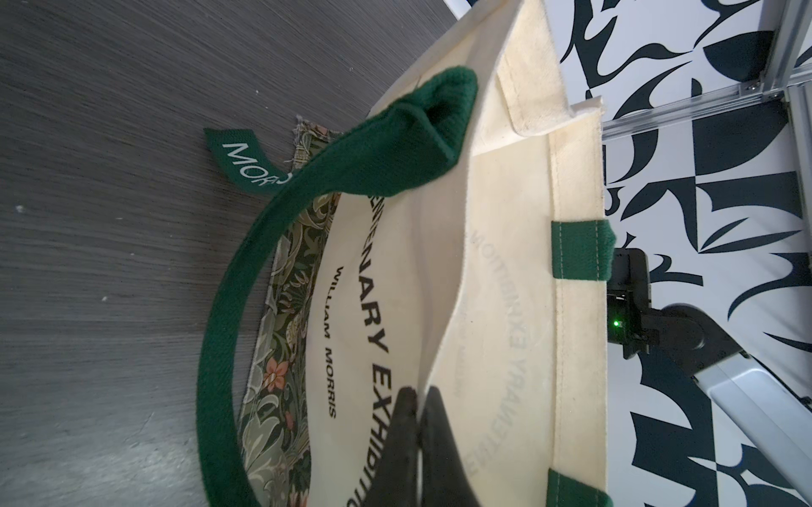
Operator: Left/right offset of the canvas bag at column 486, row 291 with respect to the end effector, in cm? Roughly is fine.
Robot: 6 cm right.
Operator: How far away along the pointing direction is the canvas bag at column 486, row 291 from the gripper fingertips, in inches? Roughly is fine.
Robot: About 5 in.
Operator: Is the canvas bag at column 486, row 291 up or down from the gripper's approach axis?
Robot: Down.
